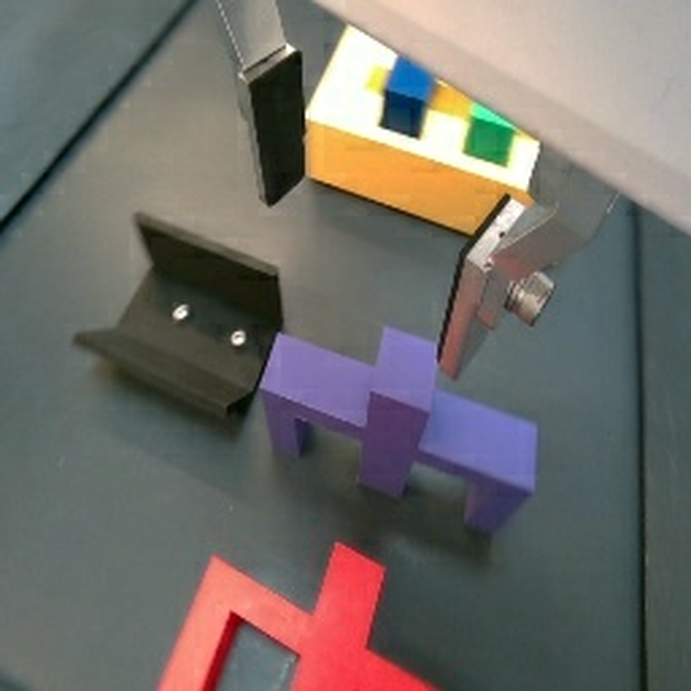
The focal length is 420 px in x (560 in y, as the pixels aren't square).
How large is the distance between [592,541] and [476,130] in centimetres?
23.9

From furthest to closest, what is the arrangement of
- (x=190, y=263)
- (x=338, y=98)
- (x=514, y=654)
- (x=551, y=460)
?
1. (x=338, y=98)
2. (x=190, y=263)
3. (x=551, y=460)
4. (x=514, y=654)

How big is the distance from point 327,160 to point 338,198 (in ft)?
0.093

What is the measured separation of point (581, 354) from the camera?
0.334m

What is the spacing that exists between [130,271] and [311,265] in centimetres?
15.5

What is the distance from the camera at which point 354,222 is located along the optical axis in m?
0.386

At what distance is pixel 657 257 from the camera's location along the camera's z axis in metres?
0.355

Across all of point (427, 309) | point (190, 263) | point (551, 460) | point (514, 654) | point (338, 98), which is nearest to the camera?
point (514, 654)

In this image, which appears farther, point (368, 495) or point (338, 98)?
point (338, 98)

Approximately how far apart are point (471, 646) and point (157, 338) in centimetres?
27.0

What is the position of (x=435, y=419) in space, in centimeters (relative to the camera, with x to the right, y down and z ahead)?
(5.5, 3.1, 23.6)

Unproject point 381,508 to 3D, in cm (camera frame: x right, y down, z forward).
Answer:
(3.0, 8.3, 28.3)

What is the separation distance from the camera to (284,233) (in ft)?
1.247

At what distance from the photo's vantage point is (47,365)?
0.321m

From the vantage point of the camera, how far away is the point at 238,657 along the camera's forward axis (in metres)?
0.246

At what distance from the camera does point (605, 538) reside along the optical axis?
0.277 metres

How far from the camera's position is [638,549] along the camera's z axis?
27.5cm

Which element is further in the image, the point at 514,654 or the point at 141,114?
the point at 141,114

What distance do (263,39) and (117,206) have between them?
298 mm

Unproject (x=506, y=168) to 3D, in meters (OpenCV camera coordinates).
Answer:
(0.136, -0.107, 0.340)

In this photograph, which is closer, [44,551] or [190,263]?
[44,551]

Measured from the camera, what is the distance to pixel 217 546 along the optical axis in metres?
0.271

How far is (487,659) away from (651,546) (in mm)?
120
